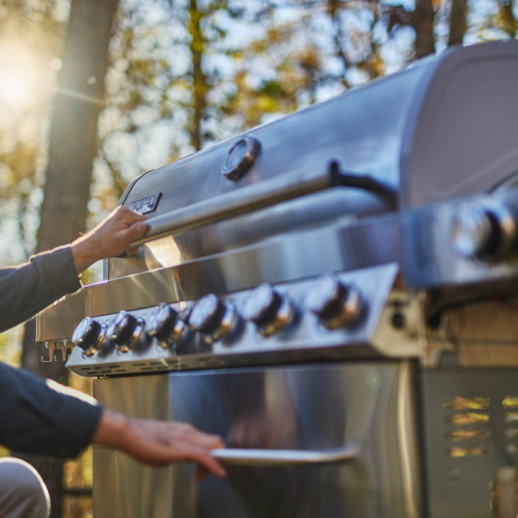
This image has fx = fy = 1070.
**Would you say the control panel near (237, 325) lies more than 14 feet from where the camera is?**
no

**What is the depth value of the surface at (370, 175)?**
5.5 feet, roughly.

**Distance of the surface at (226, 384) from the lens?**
It's 5.9 feet away.

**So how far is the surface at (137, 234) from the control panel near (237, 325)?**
Best guess: 1.5 feet.

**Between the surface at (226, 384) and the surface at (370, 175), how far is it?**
Close to 1.4 feet.

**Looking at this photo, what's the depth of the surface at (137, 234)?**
It's roughly 6.9 feet from the lens.

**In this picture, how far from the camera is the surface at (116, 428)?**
Roughly 5.1 feet from the viewpoint.

